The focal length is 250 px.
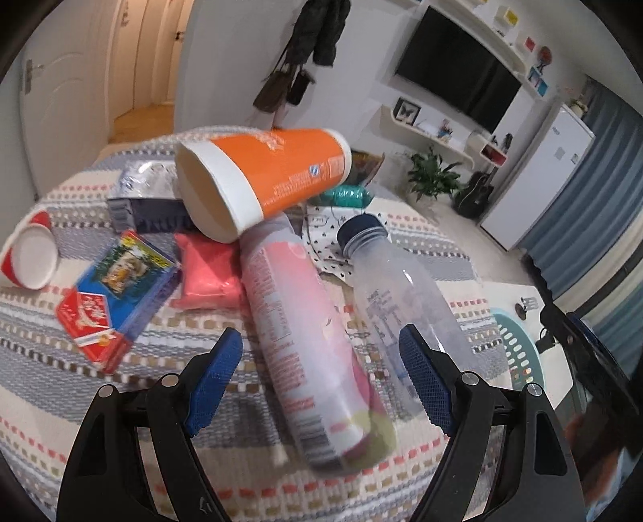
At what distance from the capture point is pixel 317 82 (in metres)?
1.242

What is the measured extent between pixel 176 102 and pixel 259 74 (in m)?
0.576

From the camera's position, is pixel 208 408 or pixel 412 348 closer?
pixel 208 408

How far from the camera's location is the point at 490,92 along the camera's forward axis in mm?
1228

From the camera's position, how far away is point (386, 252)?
176mm

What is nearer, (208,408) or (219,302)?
(208,408)

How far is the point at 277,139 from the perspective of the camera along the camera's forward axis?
0.129m

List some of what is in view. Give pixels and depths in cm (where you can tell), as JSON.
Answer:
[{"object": "pink pouch", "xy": [209, 273], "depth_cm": 14.6}, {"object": "orange paper cup", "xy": [265, 177], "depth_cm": 11.6}, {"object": "silver-topped box", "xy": [145, 193], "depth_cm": 14.0}, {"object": "pink-labelled bottle", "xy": [306, 341], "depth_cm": 11.4}, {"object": "striped tablecloth", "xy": [60, 361]}, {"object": "dark cap", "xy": [361, 231], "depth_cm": 19.0}]

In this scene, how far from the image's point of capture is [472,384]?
6.4 cm

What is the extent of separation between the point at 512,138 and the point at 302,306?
269.6 cm

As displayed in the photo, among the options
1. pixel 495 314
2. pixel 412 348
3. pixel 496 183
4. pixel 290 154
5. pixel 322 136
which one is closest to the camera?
pixel 412 348

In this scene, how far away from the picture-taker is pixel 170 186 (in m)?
0.153

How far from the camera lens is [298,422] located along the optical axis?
10.0 cm

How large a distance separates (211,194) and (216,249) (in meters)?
0.057

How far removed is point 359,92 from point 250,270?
5.483 ft

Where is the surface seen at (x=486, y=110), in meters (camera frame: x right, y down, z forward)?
(1.324, -1.251, 1.364)

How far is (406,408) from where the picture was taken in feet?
0.504

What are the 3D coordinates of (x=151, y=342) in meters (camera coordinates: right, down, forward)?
(-0.109, 0.049, 0.125)
